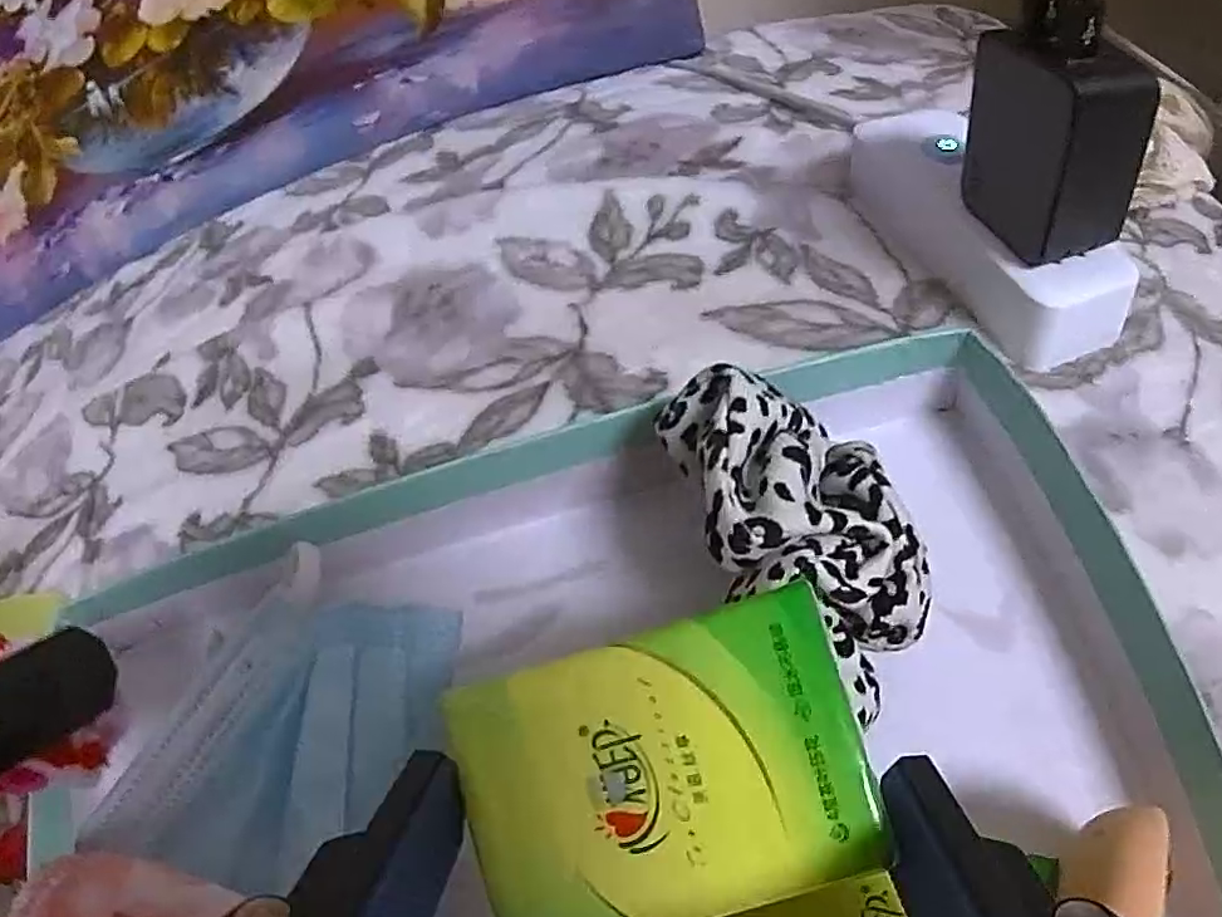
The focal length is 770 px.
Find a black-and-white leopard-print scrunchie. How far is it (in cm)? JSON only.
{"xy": [790, 505], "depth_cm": 14.0}
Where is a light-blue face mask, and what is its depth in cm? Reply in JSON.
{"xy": [281, 749], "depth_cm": 14.9}
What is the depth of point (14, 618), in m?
0.210
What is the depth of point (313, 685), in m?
0.156
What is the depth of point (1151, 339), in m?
0.221
